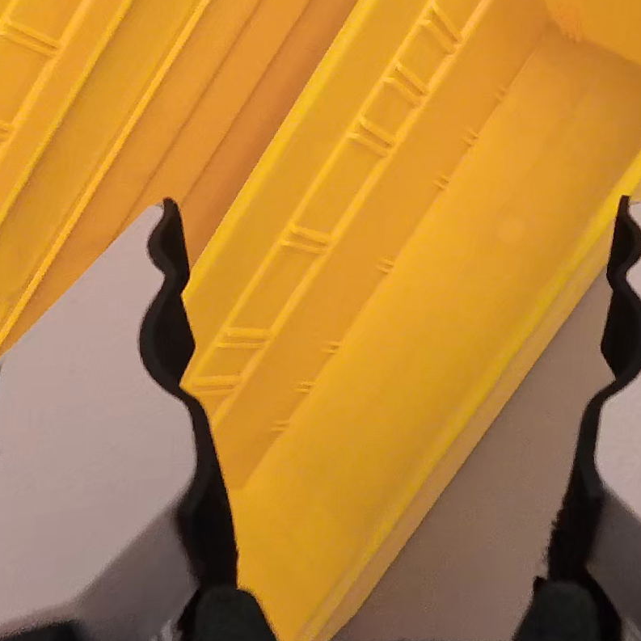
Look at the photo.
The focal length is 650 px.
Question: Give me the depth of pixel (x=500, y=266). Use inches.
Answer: 10.6 inches.

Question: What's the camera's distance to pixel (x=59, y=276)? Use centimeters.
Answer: 27.3 centimeters.

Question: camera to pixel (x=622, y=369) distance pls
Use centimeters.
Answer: 9.9 centimeters.

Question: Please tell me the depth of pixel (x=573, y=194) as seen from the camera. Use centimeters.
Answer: 25.3 centimeters.

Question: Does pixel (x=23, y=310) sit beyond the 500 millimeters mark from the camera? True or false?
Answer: False.

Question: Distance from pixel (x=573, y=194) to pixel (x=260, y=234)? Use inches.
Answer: 5.1 inches.

